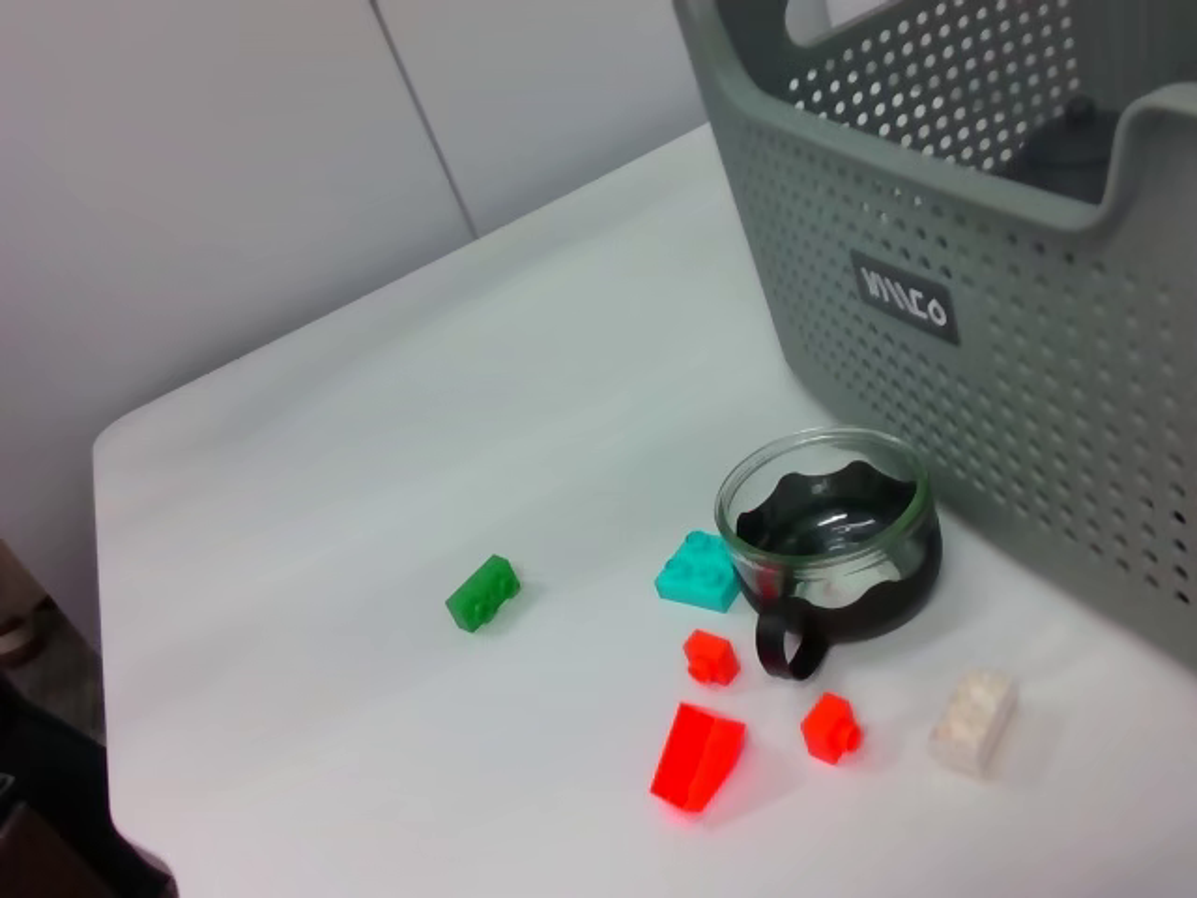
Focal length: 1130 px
### What's the grasp width for the small red block at (707, 653), in centimetres? Answer in JSON.
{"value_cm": 1.7}

### How about the long red block at (704, 743), does it exceed 1 centimetre across? Answer in JSON.
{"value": true}

### How long is the long red block at (704, 743) in actual size, in centimetres? Answer in JSON.
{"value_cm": 3.2}

### Quick one: depth of the small green block at (492, 584), in centimetres? Answer in JSON.
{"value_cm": 47.4}

